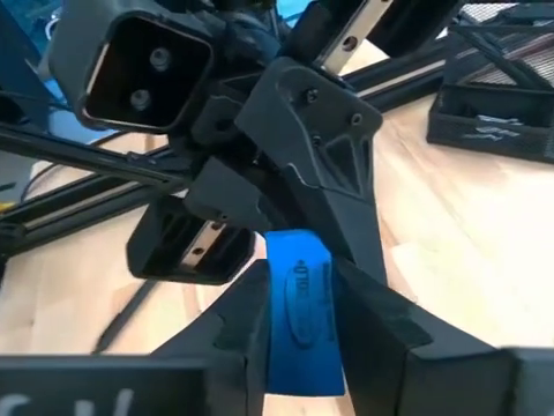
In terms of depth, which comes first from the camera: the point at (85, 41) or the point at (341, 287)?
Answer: The point at (341, 287) is nearer the lens.
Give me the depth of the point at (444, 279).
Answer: Depth: 29.6 cm.
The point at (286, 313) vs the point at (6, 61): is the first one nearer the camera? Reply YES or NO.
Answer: YES
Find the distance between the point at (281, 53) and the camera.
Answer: It's about 14.0 cm away.
